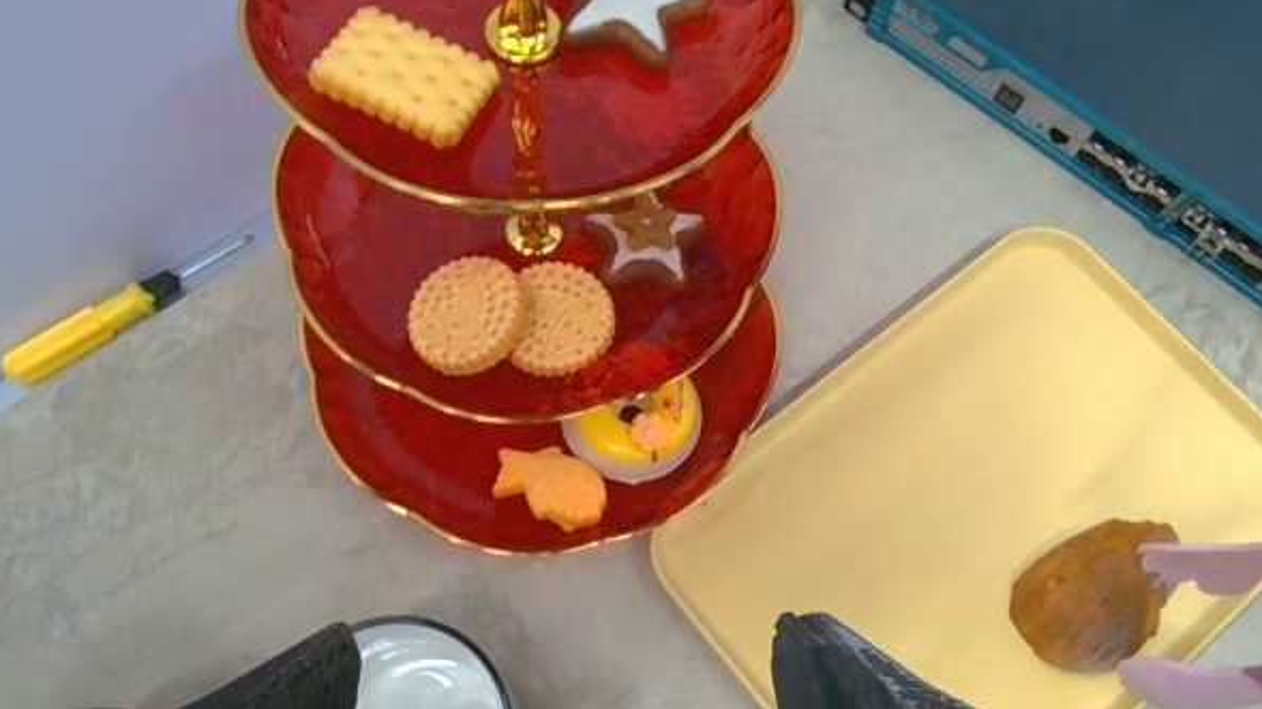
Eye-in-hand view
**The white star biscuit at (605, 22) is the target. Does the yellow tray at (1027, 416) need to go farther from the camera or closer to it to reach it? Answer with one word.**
closer

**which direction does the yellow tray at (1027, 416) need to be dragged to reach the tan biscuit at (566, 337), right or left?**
left

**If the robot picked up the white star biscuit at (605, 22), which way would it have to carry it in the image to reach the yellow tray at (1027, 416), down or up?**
down

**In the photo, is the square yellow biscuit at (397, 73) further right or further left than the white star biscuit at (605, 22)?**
left

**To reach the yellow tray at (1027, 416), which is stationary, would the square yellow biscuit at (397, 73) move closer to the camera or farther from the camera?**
farther

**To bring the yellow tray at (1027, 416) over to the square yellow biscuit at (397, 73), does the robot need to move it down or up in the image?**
up

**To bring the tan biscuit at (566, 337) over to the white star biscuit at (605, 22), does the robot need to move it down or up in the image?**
up

